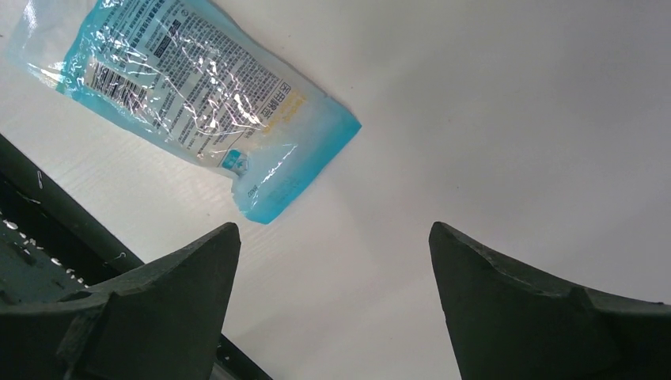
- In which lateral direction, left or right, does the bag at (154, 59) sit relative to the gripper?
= left
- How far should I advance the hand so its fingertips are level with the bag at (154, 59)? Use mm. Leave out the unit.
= 85
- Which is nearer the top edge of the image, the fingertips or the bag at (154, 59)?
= the bag at (154, 59)
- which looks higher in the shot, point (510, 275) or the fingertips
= the fingertips
